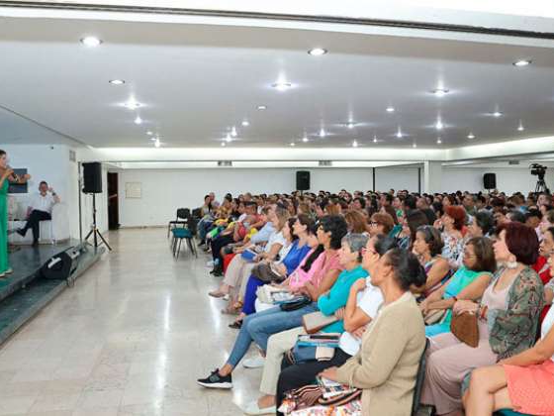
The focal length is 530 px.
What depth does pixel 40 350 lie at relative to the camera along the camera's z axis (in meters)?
4.70

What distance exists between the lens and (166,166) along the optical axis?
19.0 metres

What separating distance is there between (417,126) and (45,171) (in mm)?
8335

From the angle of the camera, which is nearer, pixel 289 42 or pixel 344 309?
pixel 344 309

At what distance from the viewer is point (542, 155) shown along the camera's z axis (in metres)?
12.8

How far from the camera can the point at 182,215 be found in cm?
1518

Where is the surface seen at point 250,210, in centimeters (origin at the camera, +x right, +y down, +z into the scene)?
(-46, 4, 929)

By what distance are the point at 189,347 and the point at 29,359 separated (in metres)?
1.30

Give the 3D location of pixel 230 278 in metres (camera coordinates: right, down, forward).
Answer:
(-0.56, 0.84, 6.30)

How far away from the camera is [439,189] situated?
17256 millimetres

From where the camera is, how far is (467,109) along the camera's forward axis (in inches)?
304

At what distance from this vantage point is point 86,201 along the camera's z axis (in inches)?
569

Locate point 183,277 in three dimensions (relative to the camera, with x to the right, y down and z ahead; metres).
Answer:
(-1.46, 1.09, 8.29)

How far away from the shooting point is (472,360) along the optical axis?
262 centimetres

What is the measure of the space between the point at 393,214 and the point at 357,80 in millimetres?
2193

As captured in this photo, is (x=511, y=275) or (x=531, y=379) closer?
(x=531, y=379)

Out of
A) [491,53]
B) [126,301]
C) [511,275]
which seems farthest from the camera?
[126,301]

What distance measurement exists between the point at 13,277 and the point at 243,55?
13.9 ft

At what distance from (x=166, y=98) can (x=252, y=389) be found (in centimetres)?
407

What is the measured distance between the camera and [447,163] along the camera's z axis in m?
17.7

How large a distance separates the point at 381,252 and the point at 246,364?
1.89 meters

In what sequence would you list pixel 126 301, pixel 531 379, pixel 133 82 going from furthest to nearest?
pixel 126 301, pixel 133 82, pixel 531 379

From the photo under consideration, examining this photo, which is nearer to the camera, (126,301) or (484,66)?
(484,66)
